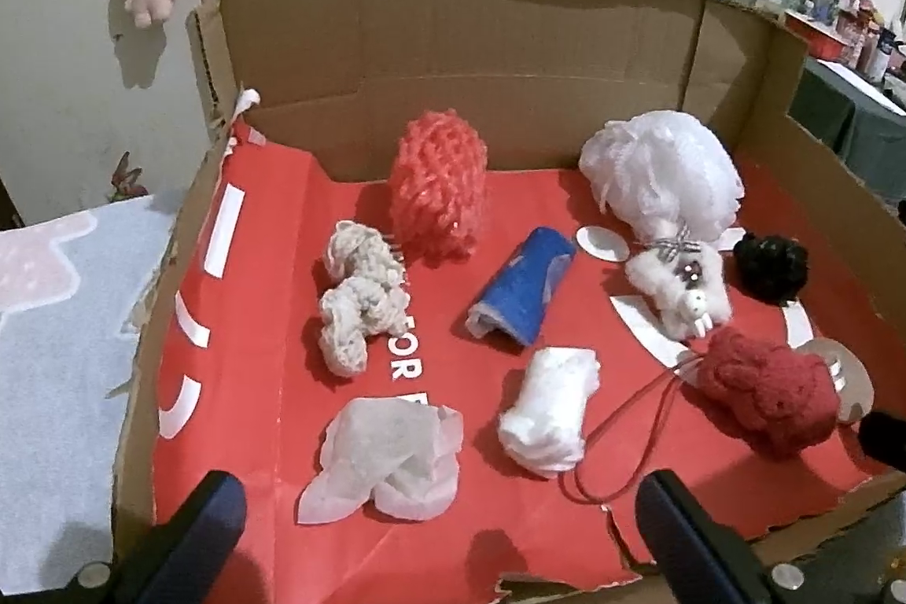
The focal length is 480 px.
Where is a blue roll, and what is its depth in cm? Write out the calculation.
Location: (523, 287)
Opposite edges: (495, 274), (550, 299)
Size in the image = √((550 − 495)² + (299 − 274)²) = 60 px
Physical size ≈ 2.6 cm
Distance from the camera = focal length × physical size / size in the image = 480 × 2.6 / 60 = 20.8 cm
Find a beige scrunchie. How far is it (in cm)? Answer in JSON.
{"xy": [360, 303], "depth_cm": 18.4}
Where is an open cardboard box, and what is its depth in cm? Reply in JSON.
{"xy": [515, 20], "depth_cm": 22.1}
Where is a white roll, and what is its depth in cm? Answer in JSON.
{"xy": [550, 407], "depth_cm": 16.5}
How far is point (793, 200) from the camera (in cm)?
25.3
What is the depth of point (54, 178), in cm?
98.2
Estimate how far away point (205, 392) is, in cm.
15.8
